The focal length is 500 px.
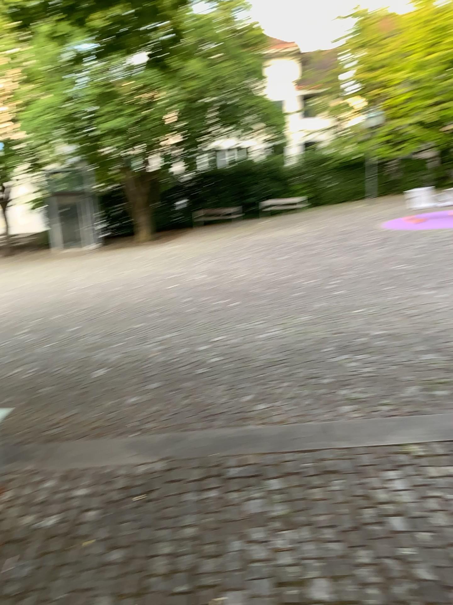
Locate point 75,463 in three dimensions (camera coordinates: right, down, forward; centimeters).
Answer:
(-92, 98, 304)

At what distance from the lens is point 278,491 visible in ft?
8.30

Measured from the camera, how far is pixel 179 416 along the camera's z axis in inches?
153

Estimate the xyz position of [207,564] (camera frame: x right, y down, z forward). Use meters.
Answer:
(-0.08, 1.09, 2.08)

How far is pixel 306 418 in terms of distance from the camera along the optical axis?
139 inches

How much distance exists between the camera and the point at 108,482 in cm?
277

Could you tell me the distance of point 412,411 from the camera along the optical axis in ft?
11.1

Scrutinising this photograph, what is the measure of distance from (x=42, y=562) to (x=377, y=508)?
1.52 meters

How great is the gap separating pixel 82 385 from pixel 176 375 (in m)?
0.92

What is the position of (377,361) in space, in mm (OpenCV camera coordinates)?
(1319, 534, 4418)

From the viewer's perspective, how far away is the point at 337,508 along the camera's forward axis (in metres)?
2.36

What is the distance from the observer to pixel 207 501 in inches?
98.8

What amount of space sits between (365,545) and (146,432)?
1888 mm

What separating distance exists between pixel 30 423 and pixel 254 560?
8.54 ft

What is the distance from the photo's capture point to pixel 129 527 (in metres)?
2.37

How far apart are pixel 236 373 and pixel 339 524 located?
2.47 meters

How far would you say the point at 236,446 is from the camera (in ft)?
9.88
